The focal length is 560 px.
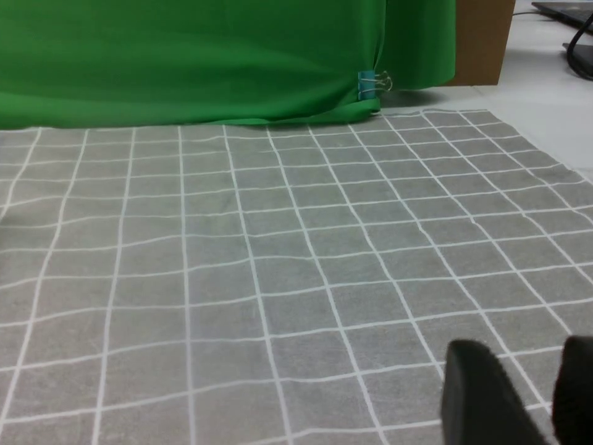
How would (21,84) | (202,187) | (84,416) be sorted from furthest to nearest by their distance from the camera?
1. (21,84)
2. (202,187)
3. (84,416)

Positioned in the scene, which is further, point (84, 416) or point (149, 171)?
point (149, 171)

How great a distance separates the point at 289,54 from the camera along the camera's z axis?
59.6 centimetres

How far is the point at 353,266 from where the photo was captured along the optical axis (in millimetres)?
396

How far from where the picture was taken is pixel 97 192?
1.582 ft

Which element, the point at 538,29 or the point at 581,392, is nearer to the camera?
the point at 581,392

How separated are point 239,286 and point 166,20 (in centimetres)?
32.3

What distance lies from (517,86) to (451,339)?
51.3 centimetres

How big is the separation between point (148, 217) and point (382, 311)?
205 millimetres

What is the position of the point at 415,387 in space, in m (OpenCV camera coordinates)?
(0.065, 0.090, 0.303)

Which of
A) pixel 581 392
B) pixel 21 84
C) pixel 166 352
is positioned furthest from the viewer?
pixel 21 84

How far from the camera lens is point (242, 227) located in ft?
1.439

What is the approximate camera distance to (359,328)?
1.121 feet

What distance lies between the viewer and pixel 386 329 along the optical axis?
34.2 centimetres

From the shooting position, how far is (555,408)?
0.360ft

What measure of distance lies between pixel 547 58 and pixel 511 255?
565 mm

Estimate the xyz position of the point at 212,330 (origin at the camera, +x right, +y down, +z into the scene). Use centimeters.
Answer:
(-5.1, 6.6, 34.0)

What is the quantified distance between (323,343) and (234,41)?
1.215 ft

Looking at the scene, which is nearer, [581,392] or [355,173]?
[581,392]

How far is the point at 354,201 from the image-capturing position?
0.475 meters

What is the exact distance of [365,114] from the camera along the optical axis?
2.056ft

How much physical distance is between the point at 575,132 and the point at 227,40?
38.7 cm

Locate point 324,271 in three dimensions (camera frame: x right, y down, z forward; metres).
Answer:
(0.020, 0.034, 0.392)
